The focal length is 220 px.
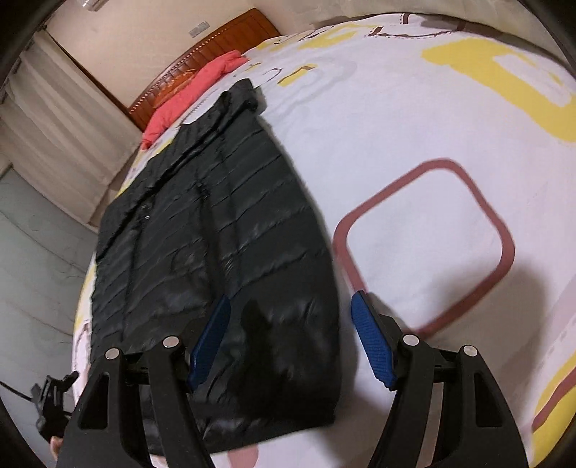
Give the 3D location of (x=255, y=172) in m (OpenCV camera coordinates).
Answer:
(-0.033, -0.066, 0.200)

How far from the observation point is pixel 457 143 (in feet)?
0.398

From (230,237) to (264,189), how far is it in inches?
1.93

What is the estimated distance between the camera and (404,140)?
0.149 metres

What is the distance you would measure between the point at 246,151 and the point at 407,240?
190 mm

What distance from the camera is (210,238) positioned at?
0.185 metres

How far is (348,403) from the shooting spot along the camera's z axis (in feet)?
0.295

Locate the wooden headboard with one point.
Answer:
(230, 36)

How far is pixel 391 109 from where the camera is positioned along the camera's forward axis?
0.568 feet

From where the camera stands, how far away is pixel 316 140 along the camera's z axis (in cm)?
20.3

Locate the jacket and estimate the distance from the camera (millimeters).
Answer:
(215,223), 192 millimeters

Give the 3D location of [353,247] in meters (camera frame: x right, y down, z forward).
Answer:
(0.039, 0.003, 0.133)

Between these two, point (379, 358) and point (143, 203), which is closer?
point (379, 358)

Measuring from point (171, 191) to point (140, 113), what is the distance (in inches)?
70.36

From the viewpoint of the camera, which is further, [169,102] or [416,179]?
[169,102]

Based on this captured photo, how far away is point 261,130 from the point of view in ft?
0.773

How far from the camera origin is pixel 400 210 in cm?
12.7

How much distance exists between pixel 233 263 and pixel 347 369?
0.106 m
